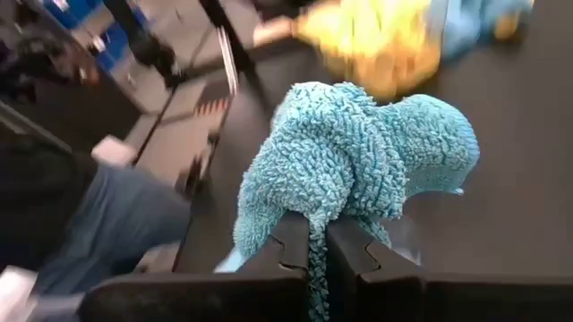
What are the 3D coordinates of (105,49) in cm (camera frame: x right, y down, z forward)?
(-207.0, -128.0, 324.8)

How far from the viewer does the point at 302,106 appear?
10.0 cm

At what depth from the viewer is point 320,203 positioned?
0.09 metres

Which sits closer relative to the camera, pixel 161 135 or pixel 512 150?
pixel 512 150

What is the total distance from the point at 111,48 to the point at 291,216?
4.07 m

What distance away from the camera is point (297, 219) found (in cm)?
8.6

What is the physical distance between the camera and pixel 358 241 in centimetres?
7.3

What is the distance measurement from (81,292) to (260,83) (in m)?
0.66

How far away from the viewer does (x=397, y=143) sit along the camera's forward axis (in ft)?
0.35

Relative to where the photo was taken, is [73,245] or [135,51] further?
[135,51]

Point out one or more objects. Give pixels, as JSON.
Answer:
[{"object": "turquoise towel", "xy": [310, 234]}]

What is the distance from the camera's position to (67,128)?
6.909ft

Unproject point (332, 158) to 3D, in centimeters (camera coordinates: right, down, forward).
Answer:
(1.5, -0.1, 9.6)

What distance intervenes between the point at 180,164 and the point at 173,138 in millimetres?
378

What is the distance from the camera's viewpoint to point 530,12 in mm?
502

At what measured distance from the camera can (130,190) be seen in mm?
796

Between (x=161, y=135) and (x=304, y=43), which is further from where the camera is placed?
(x=161, y=135)

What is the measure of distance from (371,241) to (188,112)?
2640 mm
